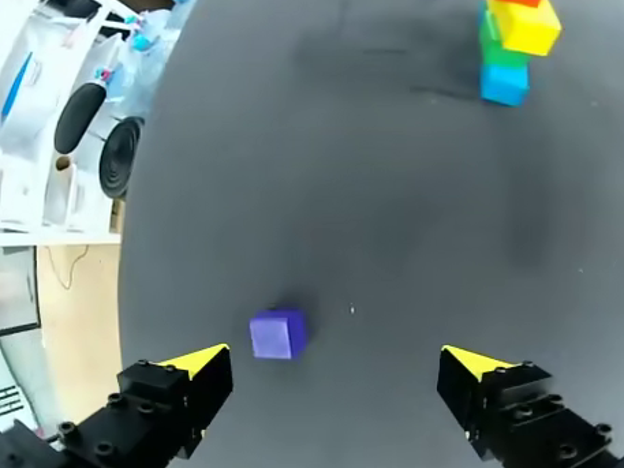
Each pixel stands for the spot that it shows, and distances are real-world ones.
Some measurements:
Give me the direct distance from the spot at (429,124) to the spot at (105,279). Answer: 1.771 m.
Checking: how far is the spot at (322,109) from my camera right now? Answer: 0.212 m.
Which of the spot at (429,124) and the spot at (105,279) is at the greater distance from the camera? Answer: The spot at (105,279).
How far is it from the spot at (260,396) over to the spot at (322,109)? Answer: 0.246 m.
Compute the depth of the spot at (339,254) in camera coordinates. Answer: 0.204 m.
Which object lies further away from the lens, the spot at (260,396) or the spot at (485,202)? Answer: The spot at (260,396).
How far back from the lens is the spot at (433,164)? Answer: 0.186 m.
